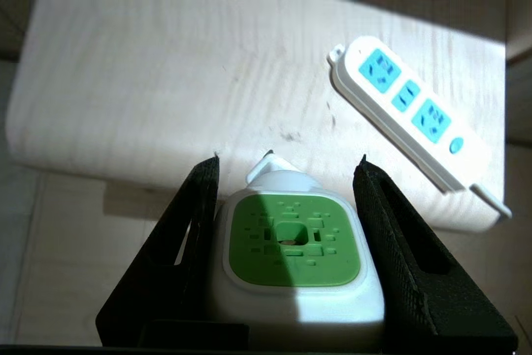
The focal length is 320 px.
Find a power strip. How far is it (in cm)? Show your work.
Position in the image: (412, 110)
Edge pixels: (402, 152), (448, 105)
Span in pixels = √((448 - 402)² + (152 - 105)²) = 66 px
Physical span ≈ 5.7 cm
Depth = focal length × physical span / span in pixels = 320 × 5.7 / 66 = 27.6 cm
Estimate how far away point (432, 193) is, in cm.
30.8
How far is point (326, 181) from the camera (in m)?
0.289
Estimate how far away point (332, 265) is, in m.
0.074
